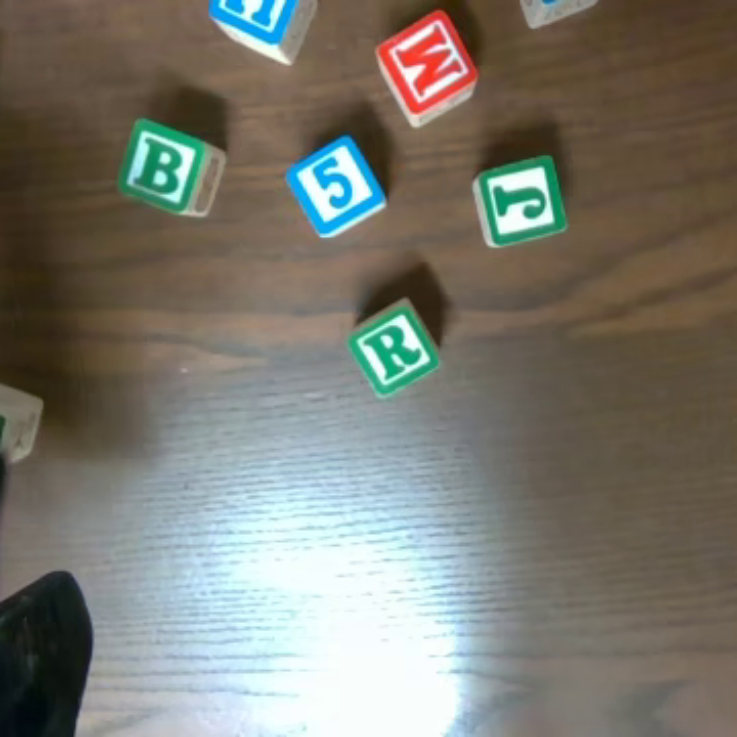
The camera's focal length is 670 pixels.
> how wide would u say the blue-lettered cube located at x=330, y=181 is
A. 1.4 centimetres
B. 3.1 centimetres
B
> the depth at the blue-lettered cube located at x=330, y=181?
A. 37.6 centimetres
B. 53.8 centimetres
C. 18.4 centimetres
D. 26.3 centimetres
D
